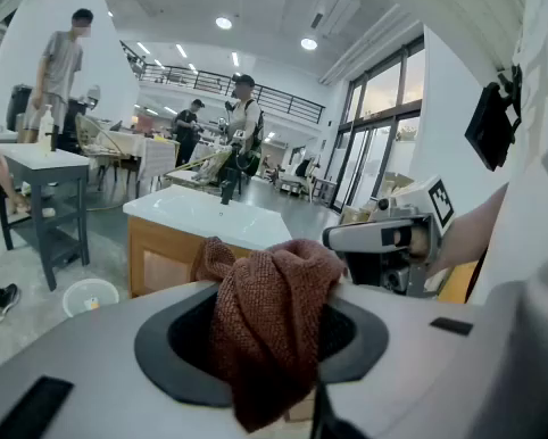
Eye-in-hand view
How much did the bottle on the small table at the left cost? The photo can't show what the bottle cost, so I can't tell.
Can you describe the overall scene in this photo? A wide-angle view shows a bright, high-ceilinged workspace with tables, tall windows and a railed upper level. Several people are standing in the background, and a handheld gripper-like device is held out at the right. In the foreground, the camera's own gripper is in front of a bunched piece of fabric.
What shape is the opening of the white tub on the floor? The tub's opening is round.
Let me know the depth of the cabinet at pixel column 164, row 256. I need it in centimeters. 51.1
